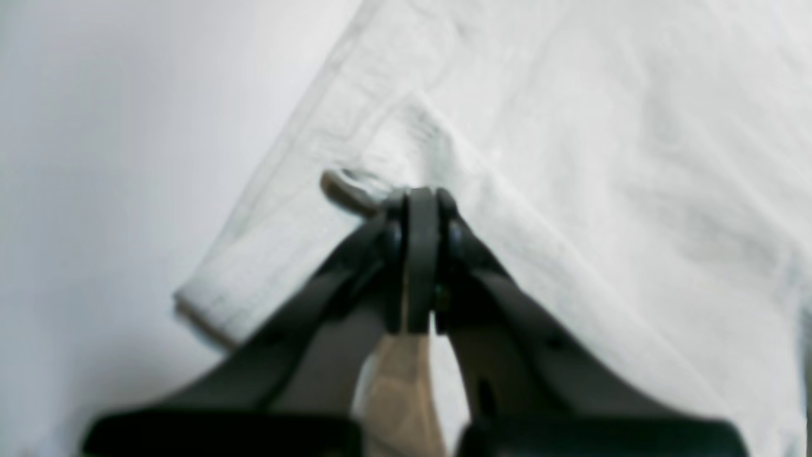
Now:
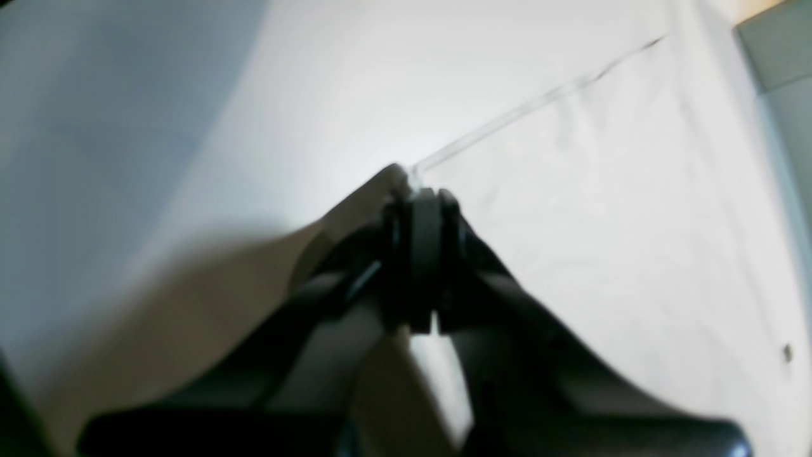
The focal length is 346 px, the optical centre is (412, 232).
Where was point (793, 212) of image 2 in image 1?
out of view
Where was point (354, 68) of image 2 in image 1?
out of view
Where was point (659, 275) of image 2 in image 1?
[721, 117]
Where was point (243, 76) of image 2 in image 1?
out of view
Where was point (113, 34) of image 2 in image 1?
out of view
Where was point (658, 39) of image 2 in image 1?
out of view
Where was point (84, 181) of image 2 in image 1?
out of view
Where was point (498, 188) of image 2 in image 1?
[304, 53]
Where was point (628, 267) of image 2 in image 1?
[643, 121]
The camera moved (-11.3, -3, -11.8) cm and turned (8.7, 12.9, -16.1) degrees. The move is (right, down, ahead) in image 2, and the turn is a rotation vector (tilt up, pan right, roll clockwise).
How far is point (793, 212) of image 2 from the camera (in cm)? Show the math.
Same point in image 1: out of view, so can't triangulate
Estimated depth ≈ 50.7 cm
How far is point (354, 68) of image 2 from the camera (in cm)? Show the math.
Same point in image 1: out of view, so can't triangulate
Estimated depth ≈ 21.2 cm
